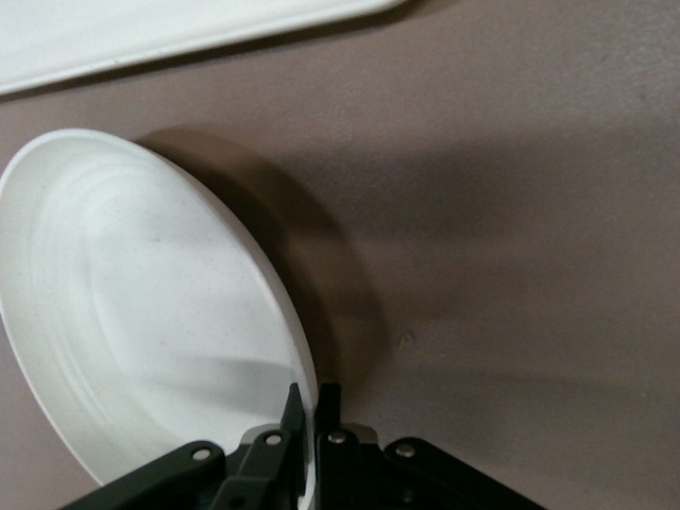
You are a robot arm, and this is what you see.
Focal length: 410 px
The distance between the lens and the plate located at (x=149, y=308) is 0.206 m.
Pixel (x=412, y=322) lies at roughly 0.143 m from the camera.
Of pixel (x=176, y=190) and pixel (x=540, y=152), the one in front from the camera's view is pixel (x=540, y=152).
